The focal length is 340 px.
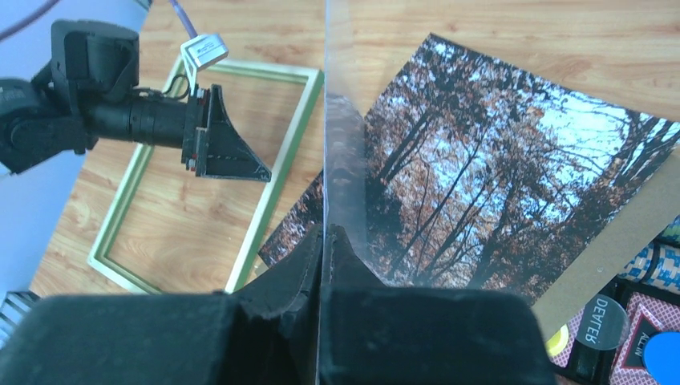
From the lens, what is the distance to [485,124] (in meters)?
0.39

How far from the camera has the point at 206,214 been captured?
0.57 meters

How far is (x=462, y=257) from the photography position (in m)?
0.36

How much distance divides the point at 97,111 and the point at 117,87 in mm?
35

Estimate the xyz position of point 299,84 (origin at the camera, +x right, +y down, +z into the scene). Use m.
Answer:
(-0.060, -0.173, 0.563)

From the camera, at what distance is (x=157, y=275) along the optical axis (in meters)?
0.58

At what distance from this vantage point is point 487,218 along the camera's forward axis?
1.184 feet

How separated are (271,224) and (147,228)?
0.861 ft

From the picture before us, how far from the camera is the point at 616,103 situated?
1.246 feet

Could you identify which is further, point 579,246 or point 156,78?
point 156,78

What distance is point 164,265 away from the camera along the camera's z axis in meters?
0.58

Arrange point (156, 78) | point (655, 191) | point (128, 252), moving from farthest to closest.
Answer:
point (156, 78), point (128, 252), point (655, 191)

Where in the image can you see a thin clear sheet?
[326,120]

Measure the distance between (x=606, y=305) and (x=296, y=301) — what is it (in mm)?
372

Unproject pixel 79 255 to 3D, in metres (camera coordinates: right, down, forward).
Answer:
(-0.503, 0.128, 0.668)

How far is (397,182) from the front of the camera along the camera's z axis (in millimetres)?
428

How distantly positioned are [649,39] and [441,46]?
224 mm

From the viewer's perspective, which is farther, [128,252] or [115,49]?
[128,252]
